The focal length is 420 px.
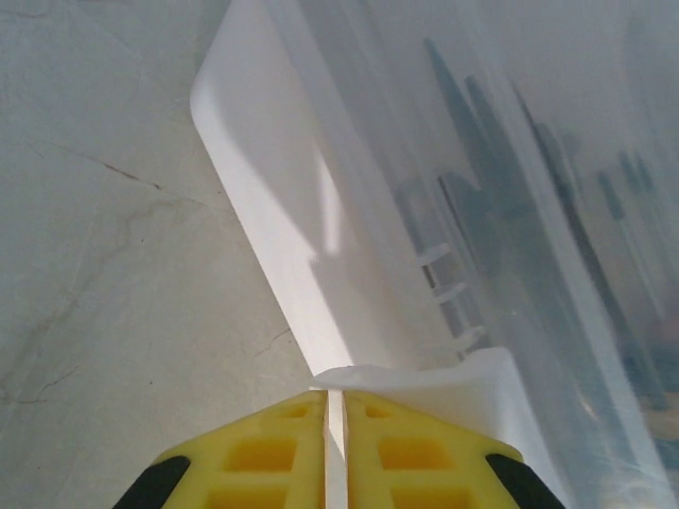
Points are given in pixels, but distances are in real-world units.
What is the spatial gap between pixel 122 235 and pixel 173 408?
5.4 centimetres

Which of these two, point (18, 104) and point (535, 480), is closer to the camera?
point (535, 480)

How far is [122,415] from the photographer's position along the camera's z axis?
0.378 ft

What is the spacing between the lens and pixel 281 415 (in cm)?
7.7

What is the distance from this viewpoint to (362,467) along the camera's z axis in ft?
0.20

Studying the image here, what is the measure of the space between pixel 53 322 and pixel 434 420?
100mm

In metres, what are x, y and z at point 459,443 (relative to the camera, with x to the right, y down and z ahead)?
(0.020, 0.030, 0.067)

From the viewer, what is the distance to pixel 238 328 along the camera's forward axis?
0.457 feet

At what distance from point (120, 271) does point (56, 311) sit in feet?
0.06

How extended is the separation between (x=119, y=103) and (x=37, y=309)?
67 mm

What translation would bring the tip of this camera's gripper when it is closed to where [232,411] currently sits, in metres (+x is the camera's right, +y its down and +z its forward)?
(-0.033, 0.015, 0.040)

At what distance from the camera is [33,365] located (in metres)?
0.11

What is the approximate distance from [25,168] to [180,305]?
0.06 m

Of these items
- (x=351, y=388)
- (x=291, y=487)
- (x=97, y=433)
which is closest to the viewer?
(x=291, y=487)

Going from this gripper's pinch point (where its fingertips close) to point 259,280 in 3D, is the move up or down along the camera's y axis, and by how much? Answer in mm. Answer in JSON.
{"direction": "up", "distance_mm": 27}

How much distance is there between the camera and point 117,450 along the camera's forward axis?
113mm

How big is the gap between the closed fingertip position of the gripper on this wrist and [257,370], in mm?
54

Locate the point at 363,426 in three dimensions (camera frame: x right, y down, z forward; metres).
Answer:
(0.005, 0.030, 0.072)

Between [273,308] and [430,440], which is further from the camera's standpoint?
[273,308]

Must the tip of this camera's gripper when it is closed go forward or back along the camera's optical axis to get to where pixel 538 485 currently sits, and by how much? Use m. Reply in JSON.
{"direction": "back", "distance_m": 0.037}

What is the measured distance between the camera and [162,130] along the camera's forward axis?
5.43 inches

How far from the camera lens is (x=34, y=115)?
11.8cm

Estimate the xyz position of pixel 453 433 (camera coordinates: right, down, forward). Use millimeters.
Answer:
(20, 30, 70)

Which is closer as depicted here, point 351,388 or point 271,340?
point 351,388

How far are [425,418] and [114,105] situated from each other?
0.420 ft

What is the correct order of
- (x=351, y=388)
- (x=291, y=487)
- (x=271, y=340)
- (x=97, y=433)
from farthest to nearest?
(x=271, y=340) → (x=97, y=433) → (x=351, y=388) → (x=291, y=487)

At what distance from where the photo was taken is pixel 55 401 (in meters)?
0.11
